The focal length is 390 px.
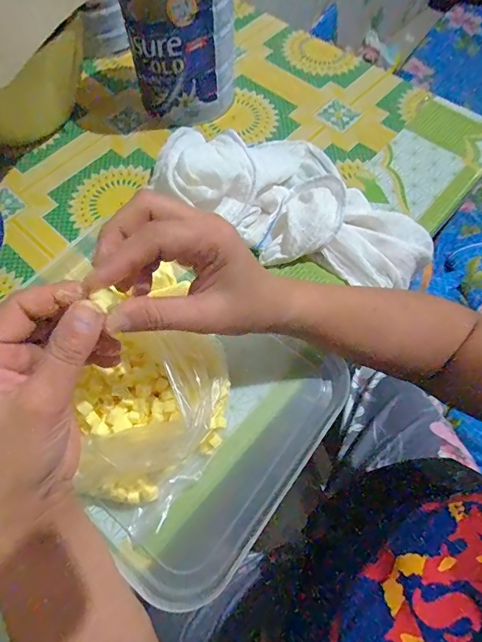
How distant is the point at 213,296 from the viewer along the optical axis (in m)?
0.239

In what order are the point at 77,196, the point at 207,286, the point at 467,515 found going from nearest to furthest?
the point at 207,286 → the point at 467,515 → the point at 77,196

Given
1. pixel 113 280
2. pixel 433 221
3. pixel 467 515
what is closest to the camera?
pixel 113 280

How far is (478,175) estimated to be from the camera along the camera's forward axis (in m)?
0.477

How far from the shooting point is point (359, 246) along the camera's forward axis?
40.6 cm

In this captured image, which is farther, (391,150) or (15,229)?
(391,150)

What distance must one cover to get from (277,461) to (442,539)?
0.131 m

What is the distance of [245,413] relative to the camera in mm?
353

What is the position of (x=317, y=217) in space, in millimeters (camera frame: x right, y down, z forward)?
(77, -105, 393)

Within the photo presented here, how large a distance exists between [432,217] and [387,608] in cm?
48.6

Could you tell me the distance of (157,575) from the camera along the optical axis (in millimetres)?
300

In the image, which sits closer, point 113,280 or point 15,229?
point 113,280

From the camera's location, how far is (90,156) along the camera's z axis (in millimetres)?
486

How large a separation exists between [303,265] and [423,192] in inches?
6.99

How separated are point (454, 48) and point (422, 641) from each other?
104.46 inches

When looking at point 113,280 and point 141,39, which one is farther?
point 141,39

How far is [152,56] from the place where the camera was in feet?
1.428

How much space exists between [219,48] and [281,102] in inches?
4.73

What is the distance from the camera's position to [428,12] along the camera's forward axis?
6.503 feet

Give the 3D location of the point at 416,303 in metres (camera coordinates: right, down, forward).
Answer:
(0.154, -0.015, 0.345)

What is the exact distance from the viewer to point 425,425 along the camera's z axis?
598 millimetres

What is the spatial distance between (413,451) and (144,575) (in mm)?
415

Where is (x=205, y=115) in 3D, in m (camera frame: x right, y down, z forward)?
(-0.046, -0.268, 0.501)
